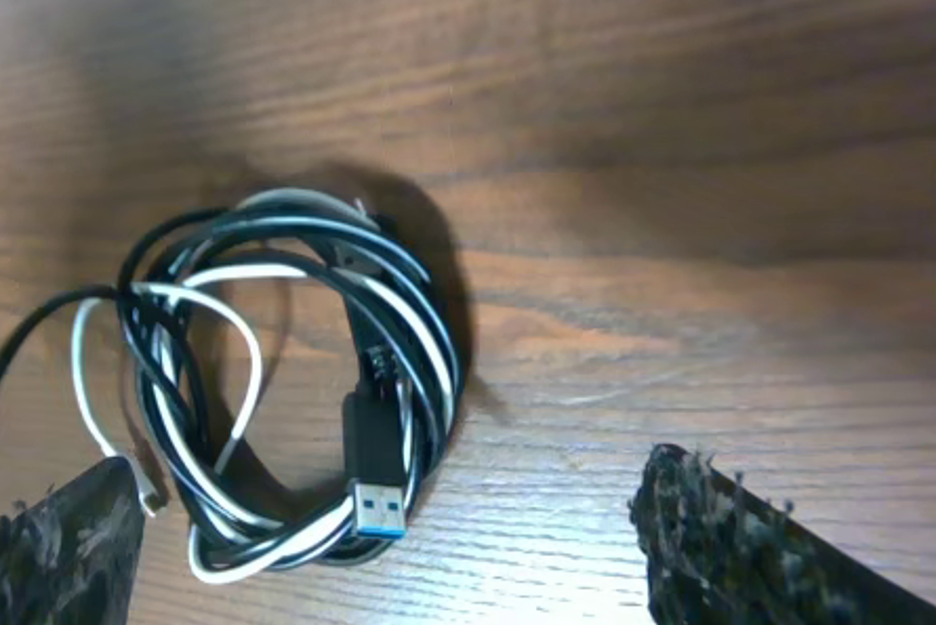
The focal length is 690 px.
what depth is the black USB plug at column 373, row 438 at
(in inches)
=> roughly 7.0 in
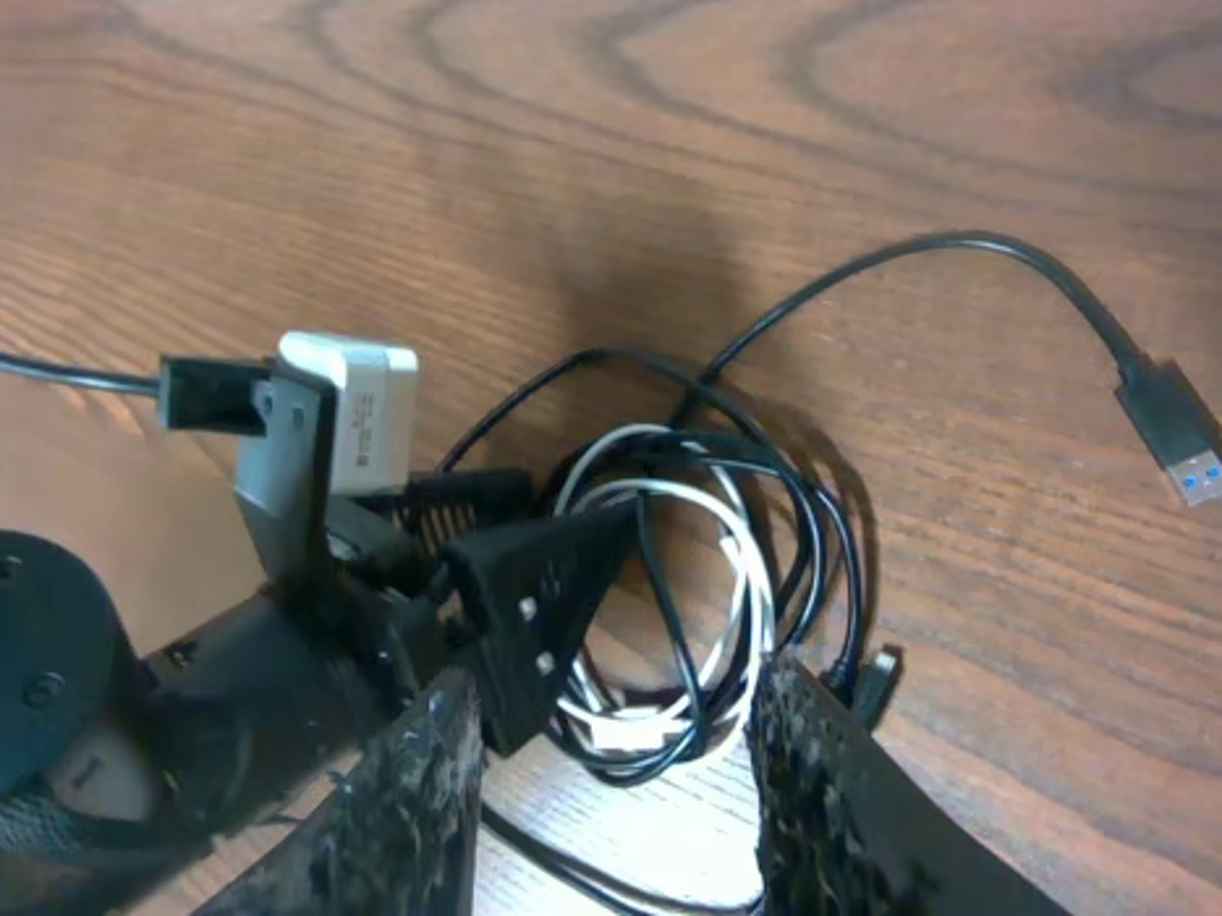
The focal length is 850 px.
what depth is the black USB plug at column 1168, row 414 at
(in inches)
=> roughly 9.8 in
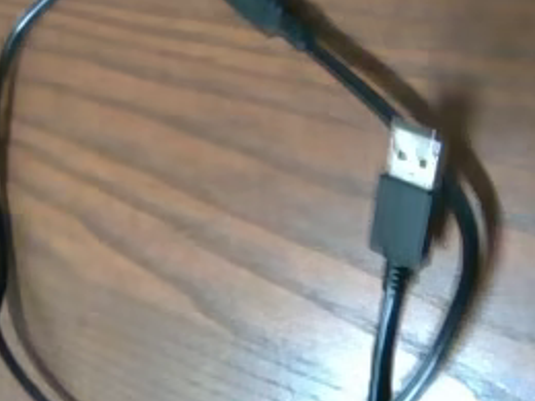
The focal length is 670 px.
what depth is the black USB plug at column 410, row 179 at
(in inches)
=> roughly 6.2 in
